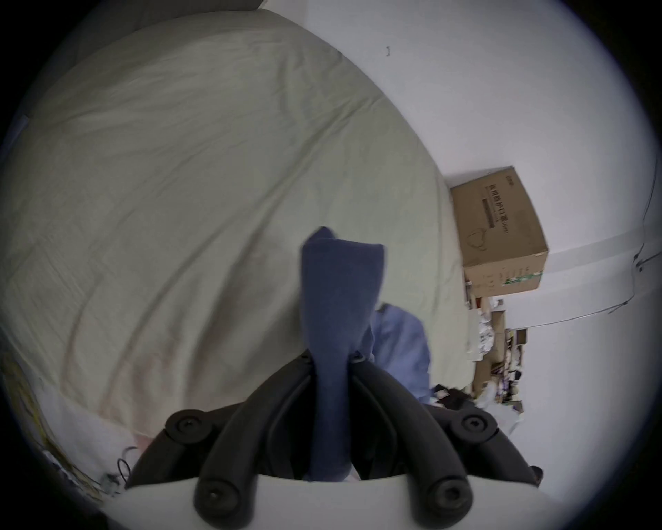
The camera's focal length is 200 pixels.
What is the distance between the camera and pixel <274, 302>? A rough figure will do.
That's 0.19 m.
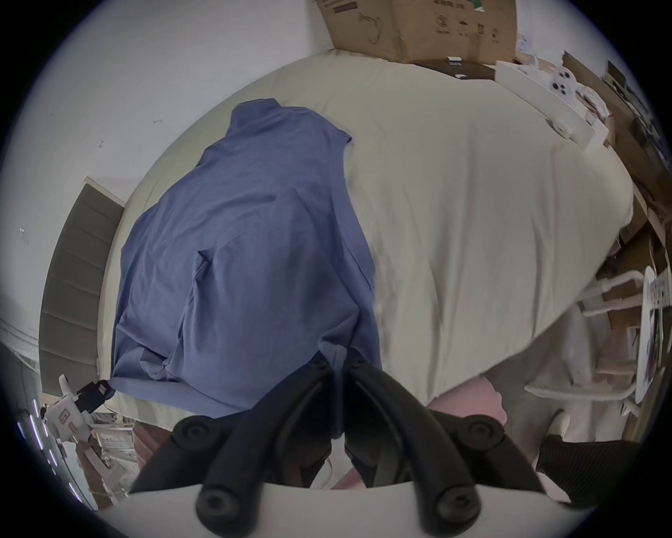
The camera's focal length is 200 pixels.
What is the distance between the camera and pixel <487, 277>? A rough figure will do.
That's 0.13 m.
